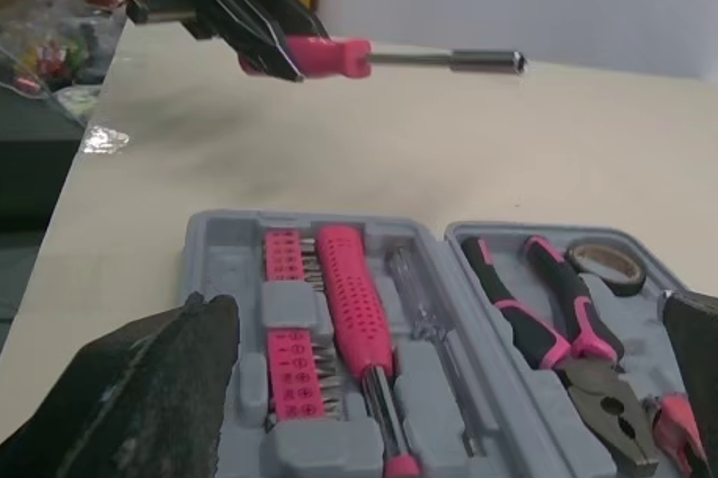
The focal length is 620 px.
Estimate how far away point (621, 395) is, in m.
0.243
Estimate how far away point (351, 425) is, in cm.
20.6
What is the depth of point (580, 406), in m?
0.235
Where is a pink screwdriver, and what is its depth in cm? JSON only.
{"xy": [322, 58], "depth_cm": 30.3}
